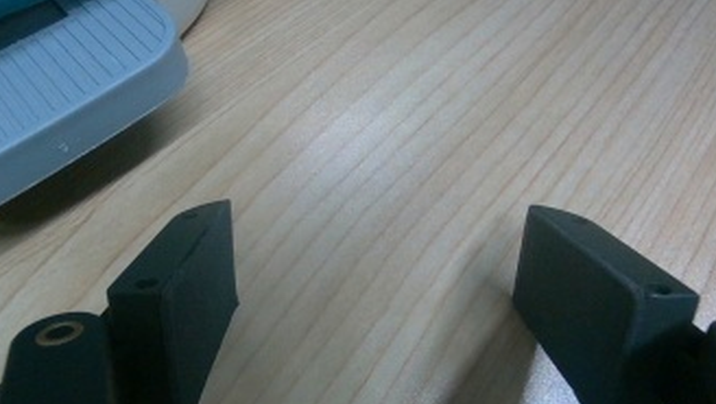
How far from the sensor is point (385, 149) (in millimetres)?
125

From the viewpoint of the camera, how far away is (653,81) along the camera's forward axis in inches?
5.65

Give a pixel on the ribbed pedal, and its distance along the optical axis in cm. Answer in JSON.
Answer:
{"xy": [14, 114], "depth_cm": 8.7}

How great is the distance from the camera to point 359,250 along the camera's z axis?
11.0cm

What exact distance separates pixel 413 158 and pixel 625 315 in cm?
7.0

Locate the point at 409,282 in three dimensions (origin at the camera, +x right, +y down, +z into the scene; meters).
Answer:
(0.011, 0.018, 0.107)

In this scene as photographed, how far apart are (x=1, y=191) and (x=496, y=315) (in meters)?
0.104

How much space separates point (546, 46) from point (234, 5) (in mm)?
98

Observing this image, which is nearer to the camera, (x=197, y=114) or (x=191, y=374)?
(x=191, y=374)

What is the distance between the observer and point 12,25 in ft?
0.328

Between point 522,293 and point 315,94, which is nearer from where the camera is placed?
point 522,293

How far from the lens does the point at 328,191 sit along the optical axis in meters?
0.118

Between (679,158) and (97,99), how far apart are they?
0.465 ft

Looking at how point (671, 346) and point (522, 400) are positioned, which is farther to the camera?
point (522, 400)

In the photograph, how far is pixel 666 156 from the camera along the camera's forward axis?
13.0 centimetres

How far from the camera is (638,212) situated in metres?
0.120

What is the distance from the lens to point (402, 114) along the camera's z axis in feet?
0.432

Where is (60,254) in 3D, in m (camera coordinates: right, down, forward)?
(-0.069, 0.012, 0.105)
